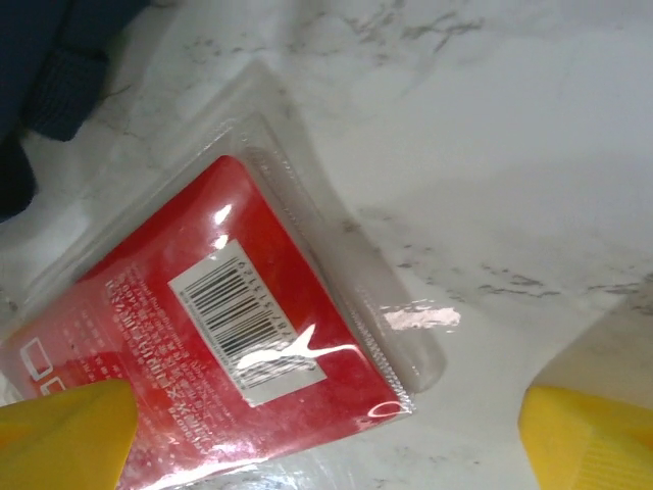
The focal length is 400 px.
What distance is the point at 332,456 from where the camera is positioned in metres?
0.123

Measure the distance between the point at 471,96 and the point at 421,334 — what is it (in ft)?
0.176

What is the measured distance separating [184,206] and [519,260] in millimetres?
80

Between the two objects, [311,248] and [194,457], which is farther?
[194,457]

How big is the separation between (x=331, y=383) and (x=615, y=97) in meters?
0.085

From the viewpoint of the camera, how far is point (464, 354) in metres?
0.094

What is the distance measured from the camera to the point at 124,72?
0.334 feet

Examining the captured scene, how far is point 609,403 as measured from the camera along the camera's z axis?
80 mm

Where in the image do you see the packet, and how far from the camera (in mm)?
(205, 348), 112 mm

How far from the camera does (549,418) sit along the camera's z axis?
82 millimetres

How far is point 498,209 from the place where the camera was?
8.0 centimetres

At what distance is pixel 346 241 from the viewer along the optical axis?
0.095m

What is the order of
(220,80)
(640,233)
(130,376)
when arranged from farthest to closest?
(130,376) > (220,80) > (640,233)

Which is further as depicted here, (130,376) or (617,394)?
(130,376)

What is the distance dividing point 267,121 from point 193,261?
0.135ft

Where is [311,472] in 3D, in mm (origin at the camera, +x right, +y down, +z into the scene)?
(-5, 72, 128)

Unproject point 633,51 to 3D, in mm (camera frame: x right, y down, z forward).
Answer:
(50, -32, 64)

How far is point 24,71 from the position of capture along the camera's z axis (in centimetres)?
8.4
